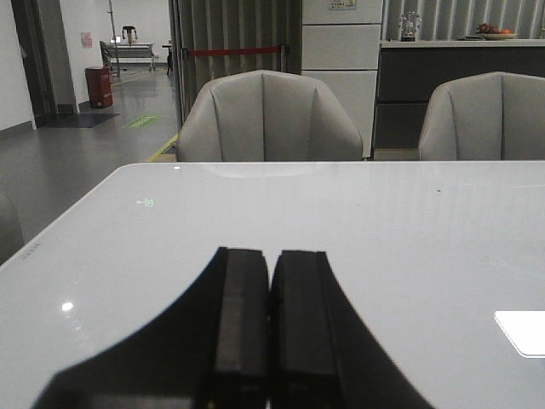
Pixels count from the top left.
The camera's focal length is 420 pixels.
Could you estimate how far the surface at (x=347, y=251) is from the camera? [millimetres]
The surface at (x=347, y=251) sits about 537 mm away.

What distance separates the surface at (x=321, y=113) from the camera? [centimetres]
Maybe 112.3 cm.

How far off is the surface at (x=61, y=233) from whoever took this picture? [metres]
Looks like 0.601 m.

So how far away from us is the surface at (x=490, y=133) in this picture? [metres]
The surface at (x=490, y=133) sits about 1.059 m away.

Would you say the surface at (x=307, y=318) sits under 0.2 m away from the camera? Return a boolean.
true

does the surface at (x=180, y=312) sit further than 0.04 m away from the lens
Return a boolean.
true

